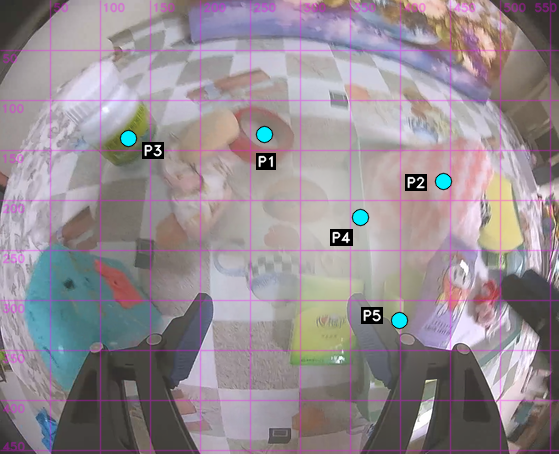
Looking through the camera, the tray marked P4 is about 14.9 cm away.
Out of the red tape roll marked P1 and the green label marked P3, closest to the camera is the green label.
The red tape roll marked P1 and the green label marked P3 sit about 12.1 cm from each other.
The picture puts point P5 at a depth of 12.8 cm.
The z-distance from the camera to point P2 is 10.6 cm.
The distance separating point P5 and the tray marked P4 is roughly 8.2 cm.
